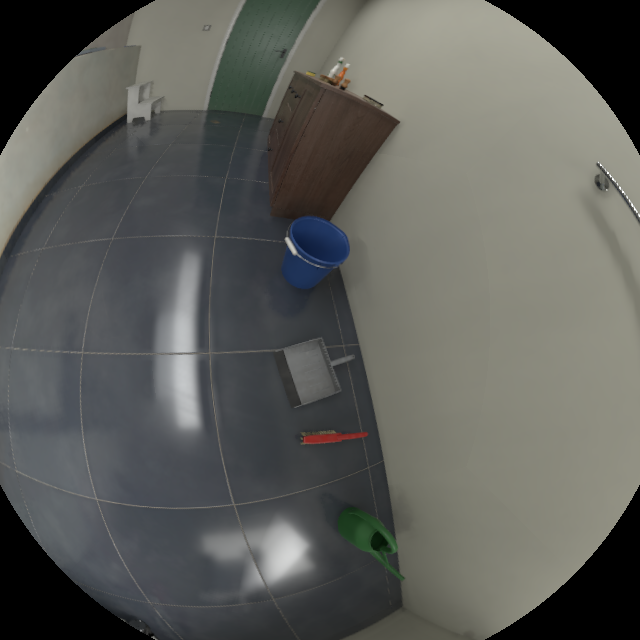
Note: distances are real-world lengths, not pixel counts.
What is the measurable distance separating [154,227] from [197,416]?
953 millimetres

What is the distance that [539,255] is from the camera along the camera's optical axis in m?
0.332

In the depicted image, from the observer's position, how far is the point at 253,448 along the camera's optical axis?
681 mm

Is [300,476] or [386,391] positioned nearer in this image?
[300,476]

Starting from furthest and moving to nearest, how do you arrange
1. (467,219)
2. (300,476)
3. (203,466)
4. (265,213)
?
(265,213), (300,476), (203,466), (467,219)

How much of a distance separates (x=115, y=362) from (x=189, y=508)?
616 millimetres

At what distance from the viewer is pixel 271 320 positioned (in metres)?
0.924

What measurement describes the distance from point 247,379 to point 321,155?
107.7 cm

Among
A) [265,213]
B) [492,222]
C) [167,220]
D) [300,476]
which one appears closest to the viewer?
[492,222]

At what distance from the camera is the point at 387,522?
2.340 feet

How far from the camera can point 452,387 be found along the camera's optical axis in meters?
0.596

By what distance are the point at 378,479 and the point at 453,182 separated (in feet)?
4.160

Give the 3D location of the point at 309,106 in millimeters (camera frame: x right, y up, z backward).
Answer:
(-46, 930, -617)

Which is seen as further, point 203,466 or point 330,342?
point 330,342

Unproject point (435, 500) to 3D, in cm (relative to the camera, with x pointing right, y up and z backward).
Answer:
(45.8, -71.5, -55.9)

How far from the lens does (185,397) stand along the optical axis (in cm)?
65.2

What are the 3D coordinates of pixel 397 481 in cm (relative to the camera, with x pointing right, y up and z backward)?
(35.7, -74.5, -76.1)

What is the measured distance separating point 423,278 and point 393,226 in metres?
0.281

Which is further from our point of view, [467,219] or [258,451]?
[258,451]

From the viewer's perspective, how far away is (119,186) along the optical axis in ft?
2.598

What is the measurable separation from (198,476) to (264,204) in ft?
4.745

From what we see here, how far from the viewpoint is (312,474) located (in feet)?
2.359

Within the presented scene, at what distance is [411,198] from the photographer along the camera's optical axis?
720 mm
